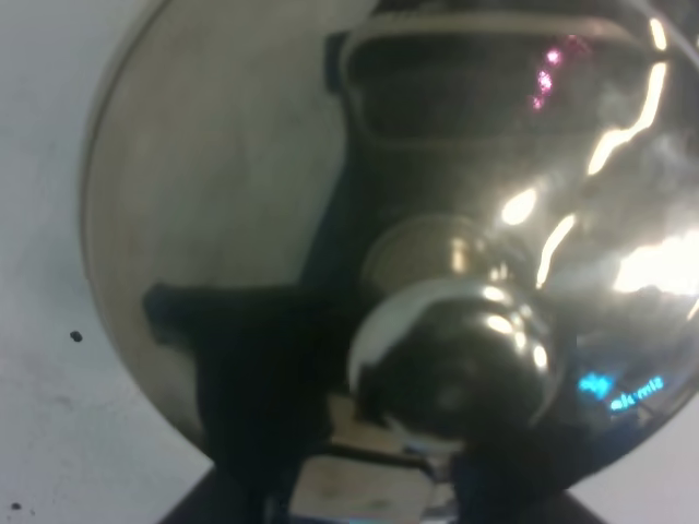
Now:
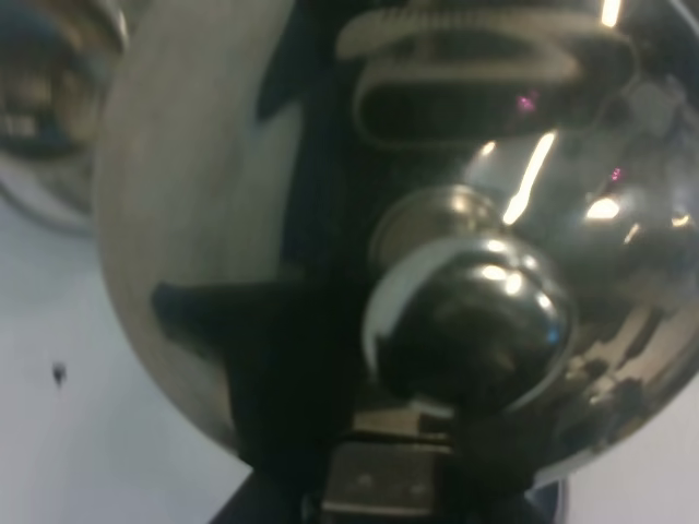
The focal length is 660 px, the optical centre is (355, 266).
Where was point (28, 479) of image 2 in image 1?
out of view
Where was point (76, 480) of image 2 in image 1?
out of view
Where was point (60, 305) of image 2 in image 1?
out of view
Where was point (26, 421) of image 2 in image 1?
out of view
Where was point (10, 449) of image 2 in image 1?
out of view
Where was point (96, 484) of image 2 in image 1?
out of view
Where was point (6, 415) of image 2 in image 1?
out of view
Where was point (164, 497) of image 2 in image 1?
out of view
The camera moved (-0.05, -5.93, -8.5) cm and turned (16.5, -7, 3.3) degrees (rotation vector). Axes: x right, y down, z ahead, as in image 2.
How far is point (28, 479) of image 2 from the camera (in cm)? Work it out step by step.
Match in image 1: out of view, so can't triangulate
Depth: about 25.7 cm
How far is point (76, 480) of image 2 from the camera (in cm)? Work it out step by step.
Match in image 1: out of view, so can't triangulate
Depth: about 25.6 cm
